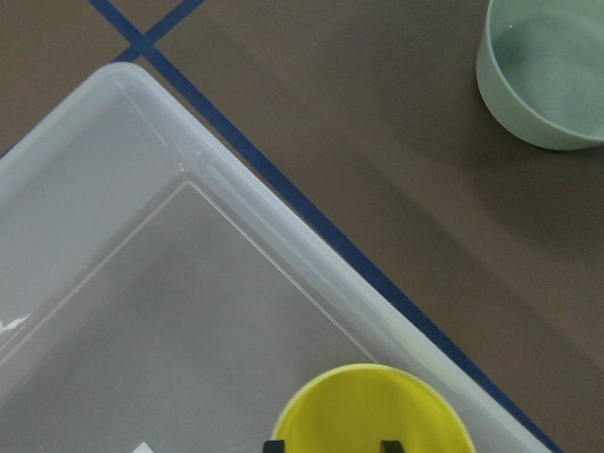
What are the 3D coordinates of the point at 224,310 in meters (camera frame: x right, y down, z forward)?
(-0.045, 0.047, 0.253)

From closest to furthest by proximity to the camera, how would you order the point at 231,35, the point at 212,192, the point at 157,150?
the point at 157,150
the point at 212,192
the point at 231,35

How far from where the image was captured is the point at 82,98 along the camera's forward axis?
6.63 inches

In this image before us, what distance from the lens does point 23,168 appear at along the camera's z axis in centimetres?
16.9

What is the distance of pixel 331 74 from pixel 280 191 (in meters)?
0.08

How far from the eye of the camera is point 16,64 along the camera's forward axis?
0.928ft

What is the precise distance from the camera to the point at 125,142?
0.21 metres

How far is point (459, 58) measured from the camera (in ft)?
0.92

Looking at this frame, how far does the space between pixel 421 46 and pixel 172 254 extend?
20.4cm

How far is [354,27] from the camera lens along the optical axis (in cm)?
28.5

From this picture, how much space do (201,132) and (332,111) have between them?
0.12m

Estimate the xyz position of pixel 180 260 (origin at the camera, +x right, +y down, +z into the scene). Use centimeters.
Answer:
(-7.2, 1.9, 25.8)

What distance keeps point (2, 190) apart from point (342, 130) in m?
0.18

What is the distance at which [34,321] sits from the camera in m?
0.25

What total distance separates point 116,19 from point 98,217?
5.52 inches

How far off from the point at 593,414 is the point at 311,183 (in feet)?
0.67

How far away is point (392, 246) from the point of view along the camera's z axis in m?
0.26

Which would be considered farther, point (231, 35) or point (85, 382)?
point (231, 35)

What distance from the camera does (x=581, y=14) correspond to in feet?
0.92

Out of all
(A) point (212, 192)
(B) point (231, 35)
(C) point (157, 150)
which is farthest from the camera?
(B) point (231, 35)

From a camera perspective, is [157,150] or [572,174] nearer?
[157,150]

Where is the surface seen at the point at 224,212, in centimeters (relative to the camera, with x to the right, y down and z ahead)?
(-4.7, -1.0, 26.3)

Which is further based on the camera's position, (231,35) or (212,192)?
(231,35)
